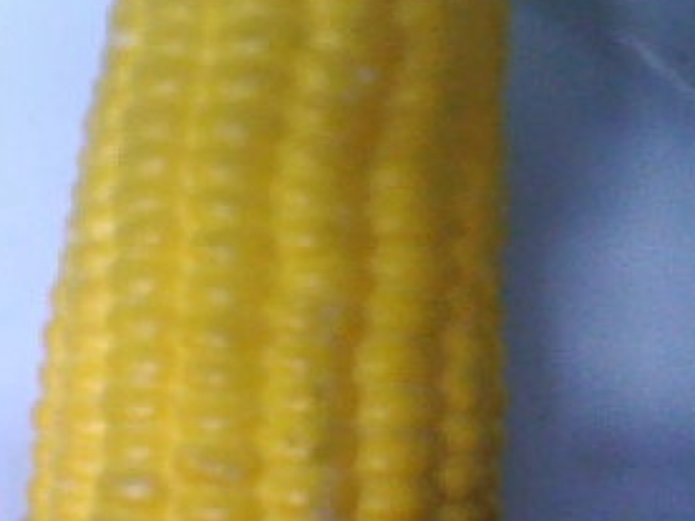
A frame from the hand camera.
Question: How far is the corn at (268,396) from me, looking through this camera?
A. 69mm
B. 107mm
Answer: B. 107mm

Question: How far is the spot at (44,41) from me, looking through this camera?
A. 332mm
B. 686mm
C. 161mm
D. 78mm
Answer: C. 161mm

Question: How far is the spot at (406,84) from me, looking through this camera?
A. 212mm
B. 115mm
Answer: B. 115mm

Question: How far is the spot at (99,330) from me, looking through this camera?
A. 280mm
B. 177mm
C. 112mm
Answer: C. 112mm

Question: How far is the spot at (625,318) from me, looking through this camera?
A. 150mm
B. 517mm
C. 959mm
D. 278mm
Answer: A. 150mm

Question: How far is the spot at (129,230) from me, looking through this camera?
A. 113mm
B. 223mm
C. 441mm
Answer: A. 113mm

